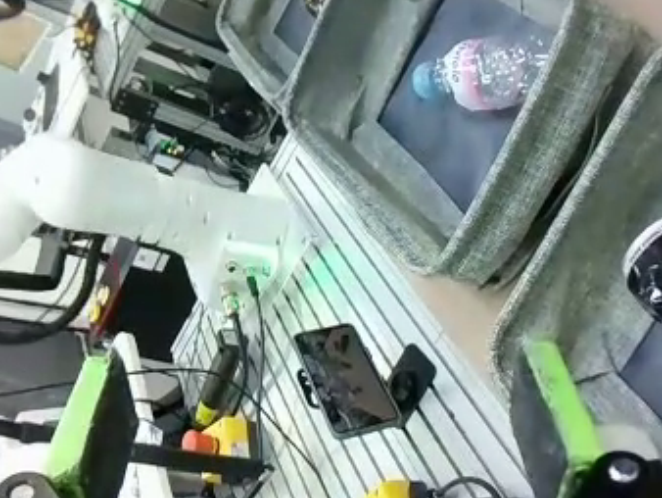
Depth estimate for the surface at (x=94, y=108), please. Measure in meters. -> Roughly 2.41 m
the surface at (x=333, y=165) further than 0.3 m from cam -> Yes
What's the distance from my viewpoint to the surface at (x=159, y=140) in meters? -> Roughly 2.62 m
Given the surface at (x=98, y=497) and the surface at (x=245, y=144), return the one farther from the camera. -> The surface at (x=245, y=144)
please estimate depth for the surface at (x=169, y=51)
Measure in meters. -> Roughly 2.47 m
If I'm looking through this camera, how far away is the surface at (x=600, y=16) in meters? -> Roughly 0.40 m
